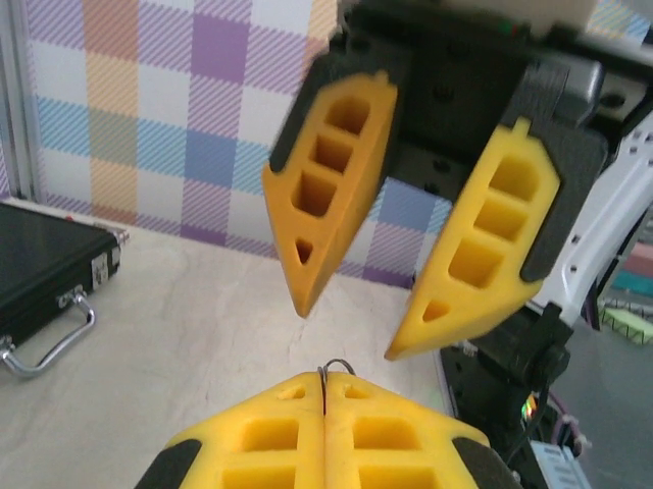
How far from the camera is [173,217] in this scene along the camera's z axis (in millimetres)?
747

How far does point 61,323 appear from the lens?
1.410 feet

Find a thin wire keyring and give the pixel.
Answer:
(338, 368)

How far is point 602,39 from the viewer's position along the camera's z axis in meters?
0.107

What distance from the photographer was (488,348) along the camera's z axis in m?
0.383

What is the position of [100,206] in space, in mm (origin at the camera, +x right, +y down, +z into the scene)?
(-417, -75, 753)

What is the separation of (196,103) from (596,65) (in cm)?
65.0

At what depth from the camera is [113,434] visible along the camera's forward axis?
13.07 inches

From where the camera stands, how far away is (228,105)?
65.6 centimetres

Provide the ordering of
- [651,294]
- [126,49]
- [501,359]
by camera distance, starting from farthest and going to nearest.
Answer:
[651,294] > [126,49] > [501,359]

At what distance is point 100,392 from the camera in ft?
1.202

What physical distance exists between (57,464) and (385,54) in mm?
364

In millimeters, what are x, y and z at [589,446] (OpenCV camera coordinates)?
(287, 215, 424)

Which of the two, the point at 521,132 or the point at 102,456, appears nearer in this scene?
the point at 521,132

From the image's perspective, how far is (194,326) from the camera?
0.475 metres

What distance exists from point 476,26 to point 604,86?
0.130 feet

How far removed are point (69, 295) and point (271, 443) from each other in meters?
0.445

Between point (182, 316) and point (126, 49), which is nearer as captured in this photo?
point (182, 316)
